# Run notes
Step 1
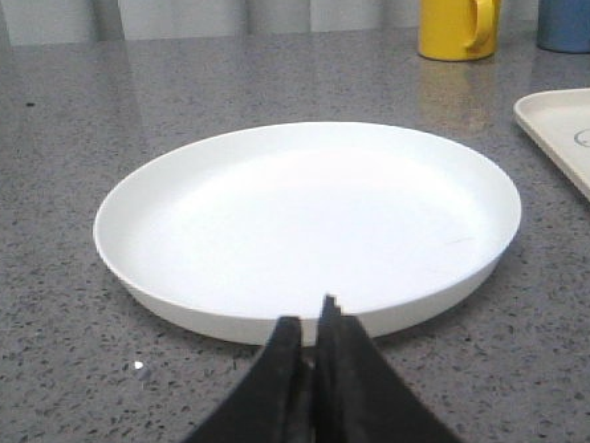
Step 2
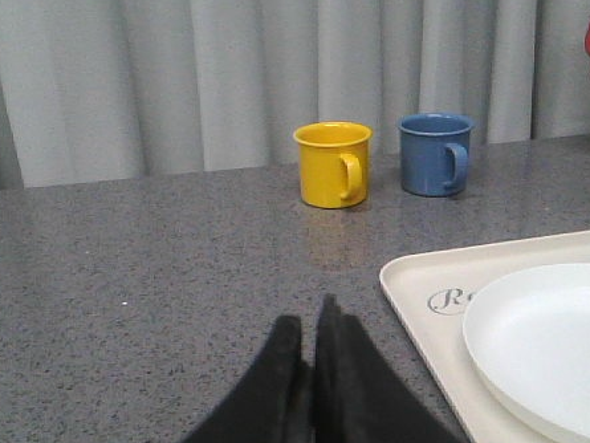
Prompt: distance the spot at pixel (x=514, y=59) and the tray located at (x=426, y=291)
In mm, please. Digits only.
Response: 406

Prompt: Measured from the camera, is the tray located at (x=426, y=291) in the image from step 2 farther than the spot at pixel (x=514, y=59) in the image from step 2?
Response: No.

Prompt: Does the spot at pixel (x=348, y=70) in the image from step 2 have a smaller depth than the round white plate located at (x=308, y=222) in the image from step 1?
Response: No.

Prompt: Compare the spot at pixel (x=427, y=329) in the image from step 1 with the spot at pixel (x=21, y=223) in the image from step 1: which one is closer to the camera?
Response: spot at pixel (x=427, y=329) in the image from step 1

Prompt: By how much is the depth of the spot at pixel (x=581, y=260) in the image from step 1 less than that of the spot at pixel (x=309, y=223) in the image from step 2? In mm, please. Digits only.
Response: 348

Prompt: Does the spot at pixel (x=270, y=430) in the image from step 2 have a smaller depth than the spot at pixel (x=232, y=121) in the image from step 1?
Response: Yes.

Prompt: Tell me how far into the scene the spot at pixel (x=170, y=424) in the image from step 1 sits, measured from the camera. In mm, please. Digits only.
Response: 202

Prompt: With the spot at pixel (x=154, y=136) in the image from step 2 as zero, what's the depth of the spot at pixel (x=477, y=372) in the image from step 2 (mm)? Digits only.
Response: -374

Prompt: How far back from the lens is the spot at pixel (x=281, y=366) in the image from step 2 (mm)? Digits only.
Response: 99

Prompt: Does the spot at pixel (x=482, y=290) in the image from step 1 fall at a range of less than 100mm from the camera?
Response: No.

